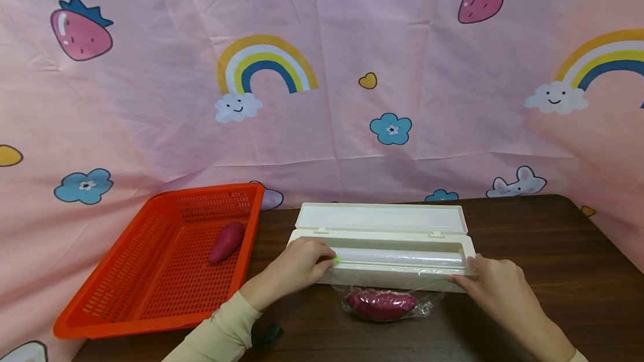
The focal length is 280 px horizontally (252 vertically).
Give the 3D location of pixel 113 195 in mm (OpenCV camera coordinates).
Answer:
(-417, 32, 600)

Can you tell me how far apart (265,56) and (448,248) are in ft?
1.65

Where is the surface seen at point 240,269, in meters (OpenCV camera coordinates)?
(-0.133, 0.162, 0.472)

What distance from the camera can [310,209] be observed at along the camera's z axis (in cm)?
59.6

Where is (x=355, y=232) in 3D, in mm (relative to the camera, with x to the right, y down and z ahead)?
(66, 112, 534)

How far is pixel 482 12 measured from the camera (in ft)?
1.39

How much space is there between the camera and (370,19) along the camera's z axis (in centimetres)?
44.1

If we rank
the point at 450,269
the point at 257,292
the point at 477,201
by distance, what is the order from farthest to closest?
the point at 477,201
the point at 450,269
the point at 257,292

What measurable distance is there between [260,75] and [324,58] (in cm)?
12.9

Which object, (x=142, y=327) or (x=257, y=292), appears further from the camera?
(x=142, y=327)

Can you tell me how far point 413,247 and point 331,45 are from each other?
1.370 feet

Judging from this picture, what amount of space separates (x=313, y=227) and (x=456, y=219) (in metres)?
0.28

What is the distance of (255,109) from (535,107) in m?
0.55

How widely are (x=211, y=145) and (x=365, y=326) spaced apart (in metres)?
0.51

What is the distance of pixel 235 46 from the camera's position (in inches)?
19.66

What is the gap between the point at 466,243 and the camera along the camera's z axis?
1.563 ft

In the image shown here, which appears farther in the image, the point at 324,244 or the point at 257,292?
the point at 324,244

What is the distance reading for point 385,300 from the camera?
44.2cm

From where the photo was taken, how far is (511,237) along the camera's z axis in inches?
22.21

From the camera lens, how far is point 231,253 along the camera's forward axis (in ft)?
2.02

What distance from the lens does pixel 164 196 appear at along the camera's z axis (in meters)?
0.69

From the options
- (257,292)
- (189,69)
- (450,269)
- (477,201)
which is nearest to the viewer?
(257,292)

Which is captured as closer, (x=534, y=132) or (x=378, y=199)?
(x=534, y=132)
